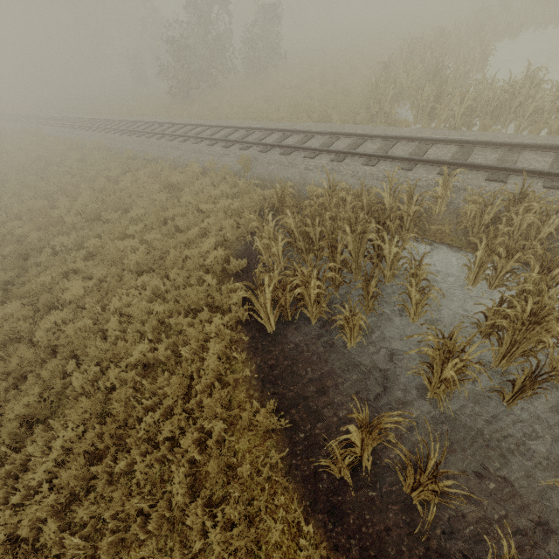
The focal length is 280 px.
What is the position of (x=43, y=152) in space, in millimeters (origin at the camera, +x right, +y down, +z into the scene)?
(-18333, -9861, 21688)

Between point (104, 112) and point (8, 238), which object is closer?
point (8, 238)

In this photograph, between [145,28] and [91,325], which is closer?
[91,325]

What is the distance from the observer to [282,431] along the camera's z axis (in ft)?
16.0

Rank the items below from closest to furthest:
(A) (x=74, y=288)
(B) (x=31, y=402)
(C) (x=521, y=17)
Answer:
(B) (x=31, y=402), (A) (x=74, y=288), (C) (x=521, y=17)

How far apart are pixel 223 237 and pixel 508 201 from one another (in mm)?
7539

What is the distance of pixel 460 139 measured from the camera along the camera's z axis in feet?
29.7

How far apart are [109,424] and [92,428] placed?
3.01 feet

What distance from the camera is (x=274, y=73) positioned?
80.7 feet

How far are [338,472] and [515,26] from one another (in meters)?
29.4

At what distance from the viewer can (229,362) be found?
6.02 m

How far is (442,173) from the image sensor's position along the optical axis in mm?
8203

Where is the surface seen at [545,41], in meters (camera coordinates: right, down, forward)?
(18.24, -16.33, 19.17)

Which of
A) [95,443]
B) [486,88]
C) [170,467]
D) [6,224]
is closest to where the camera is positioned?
[170,467]

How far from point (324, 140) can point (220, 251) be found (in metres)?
7.38

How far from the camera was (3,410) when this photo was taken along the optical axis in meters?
6.02

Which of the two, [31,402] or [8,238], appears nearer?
[31,402]

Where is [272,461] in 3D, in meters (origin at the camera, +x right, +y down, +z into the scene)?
(-0.12, 2.90, 4.45)

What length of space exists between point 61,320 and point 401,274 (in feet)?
29.1

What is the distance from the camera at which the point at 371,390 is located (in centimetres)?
510

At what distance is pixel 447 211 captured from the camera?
7395mm
